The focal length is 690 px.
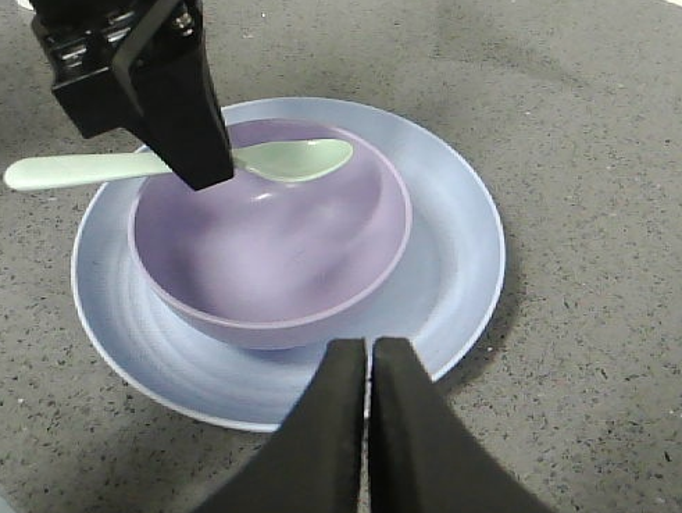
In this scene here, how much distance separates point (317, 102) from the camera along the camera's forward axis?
1.442 feet

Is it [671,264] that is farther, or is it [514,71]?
[514,71]

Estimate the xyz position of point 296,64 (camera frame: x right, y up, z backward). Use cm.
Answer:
(-3.4, 14.6, -51.9)

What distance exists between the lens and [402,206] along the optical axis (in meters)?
0.343

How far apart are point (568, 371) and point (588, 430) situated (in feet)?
0.103

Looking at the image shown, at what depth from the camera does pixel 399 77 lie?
51.0cm

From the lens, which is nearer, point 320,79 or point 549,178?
point 549,178

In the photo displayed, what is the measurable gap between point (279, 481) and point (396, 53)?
0.491 m

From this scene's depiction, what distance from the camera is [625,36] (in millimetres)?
545

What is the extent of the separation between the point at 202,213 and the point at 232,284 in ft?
0.142

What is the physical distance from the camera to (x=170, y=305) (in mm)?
300

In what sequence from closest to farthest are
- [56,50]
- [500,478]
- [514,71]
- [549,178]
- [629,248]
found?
[500,478]
[56,50]
[629,248]
[549,178]
[514,71]

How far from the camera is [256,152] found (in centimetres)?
36.5

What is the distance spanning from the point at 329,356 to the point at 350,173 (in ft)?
0.909

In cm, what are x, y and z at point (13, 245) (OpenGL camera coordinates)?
(-18.8, 0.7, -40.7)

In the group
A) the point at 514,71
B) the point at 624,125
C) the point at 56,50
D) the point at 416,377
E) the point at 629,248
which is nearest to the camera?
the point at 416,377

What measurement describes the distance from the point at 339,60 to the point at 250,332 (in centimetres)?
29.0

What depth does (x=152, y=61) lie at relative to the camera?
0.260 meters

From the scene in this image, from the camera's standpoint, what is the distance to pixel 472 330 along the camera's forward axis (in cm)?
33.7

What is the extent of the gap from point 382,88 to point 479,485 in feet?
1.482

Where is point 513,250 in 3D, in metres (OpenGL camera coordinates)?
(0.102, 0.003, -0.404)

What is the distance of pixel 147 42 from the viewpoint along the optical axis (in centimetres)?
25.3

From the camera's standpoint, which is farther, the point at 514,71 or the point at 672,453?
the point at 514,71
